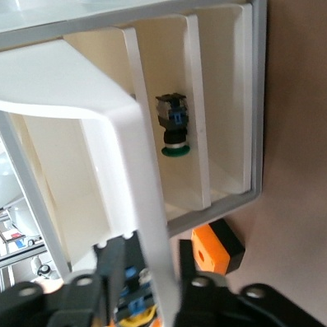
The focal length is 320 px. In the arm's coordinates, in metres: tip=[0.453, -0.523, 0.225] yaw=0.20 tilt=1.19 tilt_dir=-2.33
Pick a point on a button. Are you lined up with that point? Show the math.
Button: pixel (134, 316)
Going straight down, the gripper lands at: (148, 269)
Gap right in the picture ≈ 0.004 m
Gap up in the picture ≈ -0.031 m
Picture right, in the arm's axes = (cos(yaw), sin(yaw)) = (cos(0.20), sin(0.20)) = (0.980, 0.199)
Picture up, in the arm's axes = (-sin(yaw), cos(yaw)) = (-0.199, 0.980)
Move = gap right × picture right + gap up × picture up = 0.004 × (0.980, 0.199) + (-0.031) × (-0.199, 0.980) = (0.010, -0.030) m
Goal = tip + move = (0.453, -0.523) + (0.010, -0.030) = (0.463, -0.553) m
Distance to move = √(0.010² + (-0.030)²) = 0.032 m
Lined up (within 0.02 m)? 0.032 ≥ 0.02, so no
